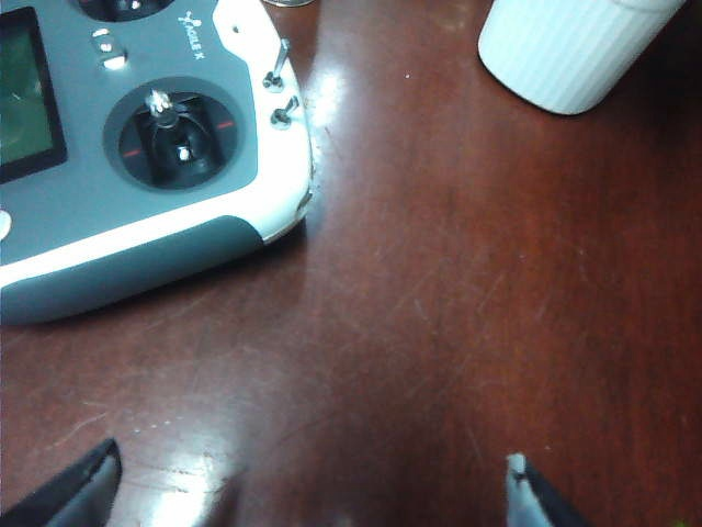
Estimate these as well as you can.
Query: tool tip to the remote located at (144,144), in tool frame
Use cm.
Result: 7.7 cm left, 2.6 cm up and 12.9 cm forward to reach the remote located at (144,144).
Query: Does the TCP fall short of the ribbed white holder located at (576,48) after 10 cm along its heading? (Y/N)
Result: Y
Query: Tell me the sideways offset of the ribbed white holder located at (576,48) relative to the end effector. Use cm.
Result: 12.0 cm right.
